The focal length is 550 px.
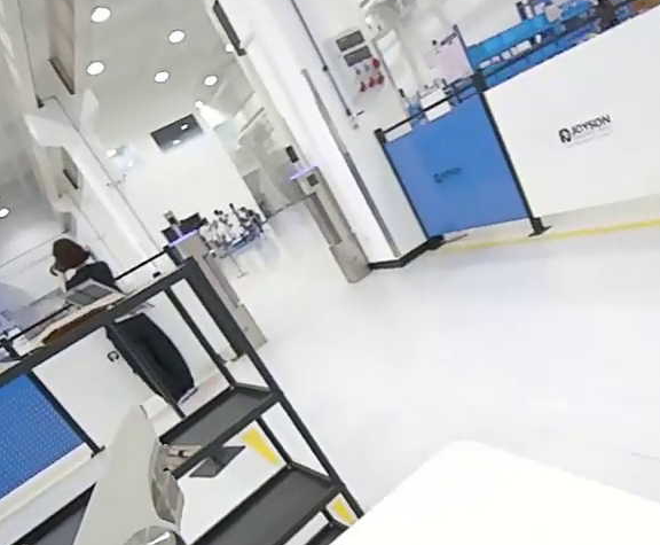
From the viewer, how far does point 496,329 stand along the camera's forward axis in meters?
2.69

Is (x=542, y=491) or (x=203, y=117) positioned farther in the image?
(x=203, y=117)

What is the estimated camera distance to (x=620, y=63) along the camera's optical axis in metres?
2.89

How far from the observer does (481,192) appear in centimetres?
409.1

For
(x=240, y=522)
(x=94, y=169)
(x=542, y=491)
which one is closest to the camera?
(x=542, y=491)

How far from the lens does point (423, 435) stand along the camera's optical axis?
6.934ft

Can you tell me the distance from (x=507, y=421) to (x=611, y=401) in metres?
0.40

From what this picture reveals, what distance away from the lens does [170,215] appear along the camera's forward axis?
5.54 m

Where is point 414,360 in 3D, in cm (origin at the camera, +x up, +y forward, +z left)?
(-46.7, 286.1, -39.7)

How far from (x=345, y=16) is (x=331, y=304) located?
2.10 meters

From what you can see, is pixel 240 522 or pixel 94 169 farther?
pixel 94 169

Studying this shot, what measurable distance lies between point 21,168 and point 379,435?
526.5 centimetres

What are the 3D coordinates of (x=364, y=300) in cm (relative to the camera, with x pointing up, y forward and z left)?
(-22.8, 434.7, -21.9)

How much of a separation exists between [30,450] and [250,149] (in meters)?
3.41

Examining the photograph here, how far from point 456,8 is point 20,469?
16.625ft

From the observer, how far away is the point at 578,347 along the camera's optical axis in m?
2.11

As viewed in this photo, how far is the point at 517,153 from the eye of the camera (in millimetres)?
3760

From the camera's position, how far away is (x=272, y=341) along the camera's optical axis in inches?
178.12

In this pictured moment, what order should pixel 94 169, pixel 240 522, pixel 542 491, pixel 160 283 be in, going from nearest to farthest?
1. pixel 542 491
2. pixel 160 283
3. pixel 240 522
4. pixel 94 169

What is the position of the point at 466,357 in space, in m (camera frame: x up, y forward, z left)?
(-0.407, 2.573, -0.613)

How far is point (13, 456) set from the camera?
3459 mm

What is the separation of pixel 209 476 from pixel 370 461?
3.001ft
